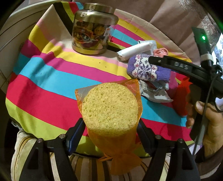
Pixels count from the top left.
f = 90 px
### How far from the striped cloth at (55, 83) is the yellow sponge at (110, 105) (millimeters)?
approx. 150 millimeters

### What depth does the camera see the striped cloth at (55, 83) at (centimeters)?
approx. 17.2 centimeters

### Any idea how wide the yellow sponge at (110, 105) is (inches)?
approx. 2.9 inches

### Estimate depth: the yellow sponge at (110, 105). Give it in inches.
approx. 4.3 inches

